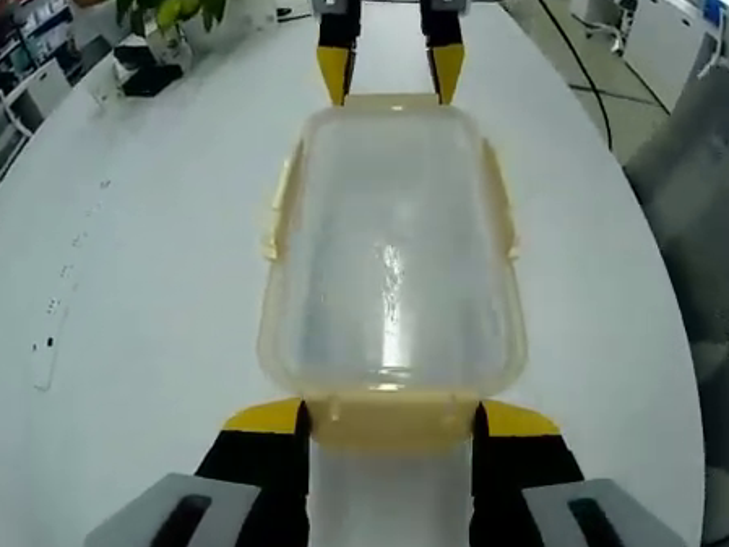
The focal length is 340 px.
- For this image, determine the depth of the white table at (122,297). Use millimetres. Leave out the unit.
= 256
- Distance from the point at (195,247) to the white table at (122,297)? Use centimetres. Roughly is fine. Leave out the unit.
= 9
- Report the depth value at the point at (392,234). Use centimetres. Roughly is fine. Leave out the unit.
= 21
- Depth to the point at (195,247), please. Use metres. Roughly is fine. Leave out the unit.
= 0.27
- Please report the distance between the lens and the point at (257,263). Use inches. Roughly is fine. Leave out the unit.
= 10
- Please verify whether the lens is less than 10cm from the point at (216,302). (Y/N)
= N.
